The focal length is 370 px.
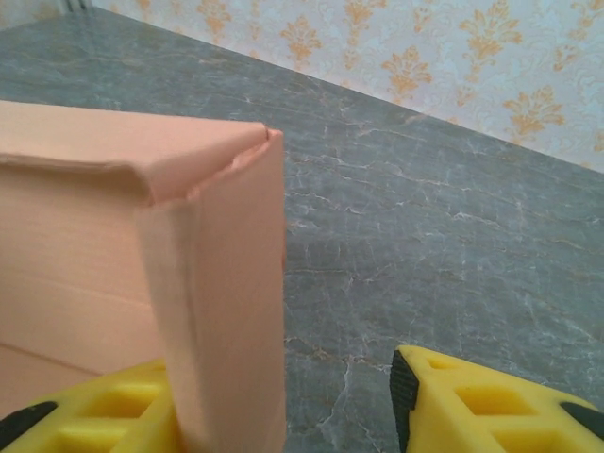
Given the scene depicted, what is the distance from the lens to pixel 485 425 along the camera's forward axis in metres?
0.057

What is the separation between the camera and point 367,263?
10.68 inches

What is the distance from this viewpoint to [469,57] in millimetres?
384

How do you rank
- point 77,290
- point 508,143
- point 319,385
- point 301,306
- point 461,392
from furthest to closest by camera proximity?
point 508,143, point 301,306, point 319,385, point 77,290, point 461,392

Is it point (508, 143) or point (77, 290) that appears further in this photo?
point (508, 143)

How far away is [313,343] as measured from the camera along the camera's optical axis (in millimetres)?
225

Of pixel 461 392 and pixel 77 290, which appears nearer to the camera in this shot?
pixel 461 392

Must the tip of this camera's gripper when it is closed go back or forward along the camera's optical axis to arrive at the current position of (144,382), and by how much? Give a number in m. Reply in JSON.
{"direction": "back", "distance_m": 0.023}

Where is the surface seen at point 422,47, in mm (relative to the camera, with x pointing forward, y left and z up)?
(402, -128, 193)

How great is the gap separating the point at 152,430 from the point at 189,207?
0.036 m

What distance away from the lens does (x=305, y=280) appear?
0.841 ft

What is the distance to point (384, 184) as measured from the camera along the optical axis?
0.337m

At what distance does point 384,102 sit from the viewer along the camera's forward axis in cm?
44.8

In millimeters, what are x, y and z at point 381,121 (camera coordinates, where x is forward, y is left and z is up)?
(414, -85, 115)

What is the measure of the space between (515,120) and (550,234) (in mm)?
151

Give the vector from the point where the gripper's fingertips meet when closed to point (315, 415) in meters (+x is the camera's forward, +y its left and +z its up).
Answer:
(0.103, -0.005, -0.068)

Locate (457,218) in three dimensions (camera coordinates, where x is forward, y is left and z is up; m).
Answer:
(0.313, -0.129, 0.004)

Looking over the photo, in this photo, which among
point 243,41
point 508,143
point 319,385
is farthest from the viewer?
point 243,41

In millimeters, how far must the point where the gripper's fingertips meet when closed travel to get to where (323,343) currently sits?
138

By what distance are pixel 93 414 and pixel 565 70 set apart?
44.3cm

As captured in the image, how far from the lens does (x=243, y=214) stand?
0.207 feet

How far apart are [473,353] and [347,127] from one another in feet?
0.845

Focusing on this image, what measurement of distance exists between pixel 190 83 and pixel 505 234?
37.6cm

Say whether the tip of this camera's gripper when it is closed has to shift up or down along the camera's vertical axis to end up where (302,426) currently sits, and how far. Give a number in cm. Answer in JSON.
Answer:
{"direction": "down", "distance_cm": 7.1}

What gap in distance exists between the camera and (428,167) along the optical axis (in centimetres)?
36.1

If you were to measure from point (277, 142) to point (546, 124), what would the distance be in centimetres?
41.3

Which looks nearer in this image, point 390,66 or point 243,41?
point 390,66
